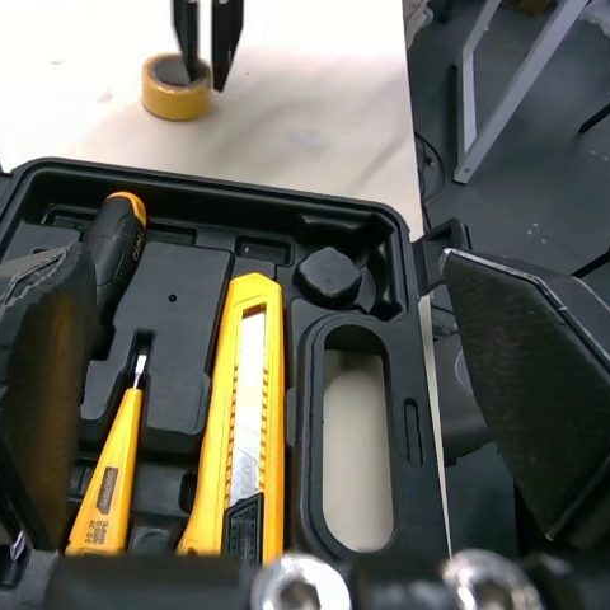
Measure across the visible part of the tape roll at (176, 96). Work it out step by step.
Physical span ≈ 4.4 cm
Endpoints: (176, 55), (176, 120)
Span in the image = 120 − 55 = 65 px
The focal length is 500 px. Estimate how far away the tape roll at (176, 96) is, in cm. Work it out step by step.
Distance = focal length × physical span ÷ span in the image = 500 × 4.4 ÷ 65 = 33.8 cm
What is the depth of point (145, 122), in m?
0.340
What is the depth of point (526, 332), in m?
0.073
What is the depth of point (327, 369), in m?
0.222
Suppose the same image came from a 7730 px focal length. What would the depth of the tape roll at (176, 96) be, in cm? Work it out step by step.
Distance = focal length × physical span ÷ span in the image = 7730 × 4.4 ÷ 65 = 523.3 cm
